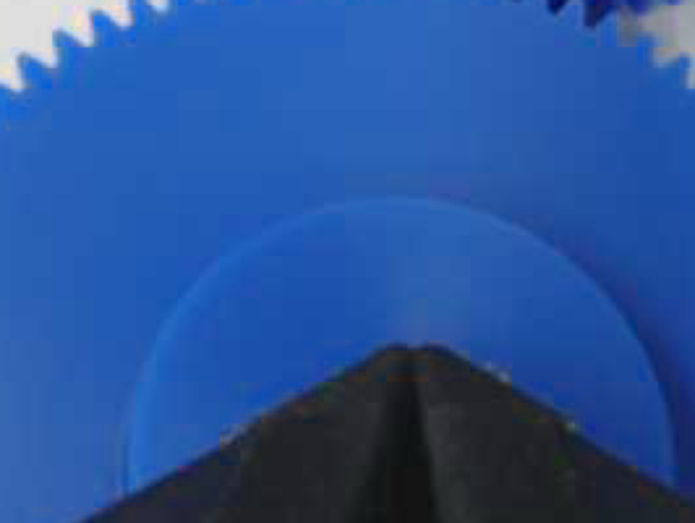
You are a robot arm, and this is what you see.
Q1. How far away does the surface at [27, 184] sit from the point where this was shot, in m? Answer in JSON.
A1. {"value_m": 0.179}

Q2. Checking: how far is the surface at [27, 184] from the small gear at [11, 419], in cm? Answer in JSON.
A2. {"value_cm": 2.5}

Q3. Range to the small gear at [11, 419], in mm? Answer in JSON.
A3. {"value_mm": 174}

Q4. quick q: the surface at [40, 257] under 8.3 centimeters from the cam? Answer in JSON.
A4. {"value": false}

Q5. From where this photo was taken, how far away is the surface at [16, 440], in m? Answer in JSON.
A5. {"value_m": 0.173}

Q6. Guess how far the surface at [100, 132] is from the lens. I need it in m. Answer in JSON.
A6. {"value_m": 0.180}

